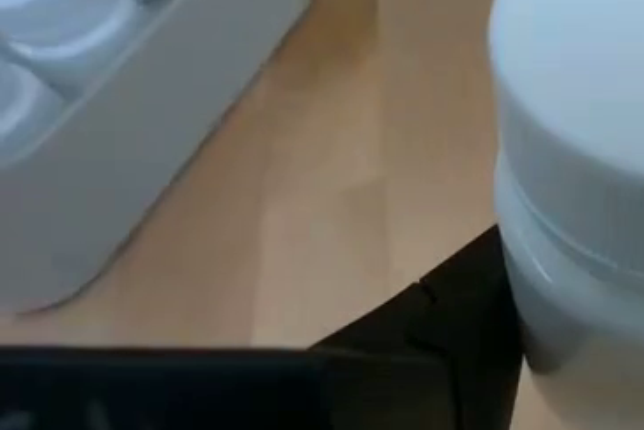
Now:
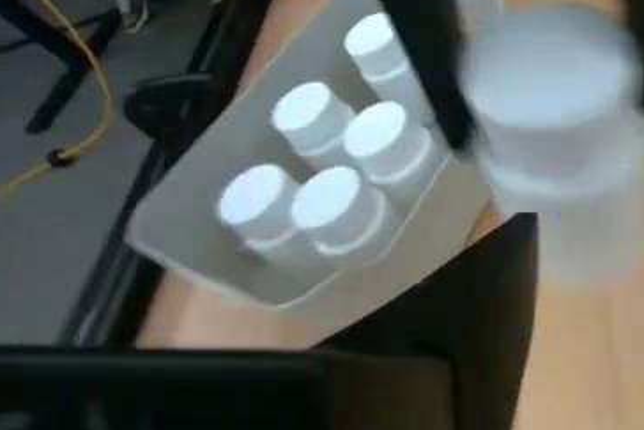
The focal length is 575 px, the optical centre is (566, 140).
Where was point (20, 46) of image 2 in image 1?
out of view
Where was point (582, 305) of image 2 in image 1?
[355, 231]
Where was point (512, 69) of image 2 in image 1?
moved
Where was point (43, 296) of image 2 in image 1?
out of view
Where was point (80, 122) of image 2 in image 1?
out of view
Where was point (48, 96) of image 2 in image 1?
out of view
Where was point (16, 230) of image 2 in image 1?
out of view
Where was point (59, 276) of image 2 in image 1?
out of view
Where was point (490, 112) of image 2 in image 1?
moved
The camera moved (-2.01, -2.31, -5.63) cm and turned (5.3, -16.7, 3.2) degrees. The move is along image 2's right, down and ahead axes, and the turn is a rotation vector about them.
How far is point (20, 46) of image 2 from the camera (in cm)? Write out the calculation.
Match in image 1: out of view, so can't triangulate
Estimated depth: about 260.9 cm
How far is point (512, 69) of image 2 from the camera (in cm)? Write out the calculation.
Match in image 1: it moved, so can't triangulate
Estimated depth: about 11.8 cm
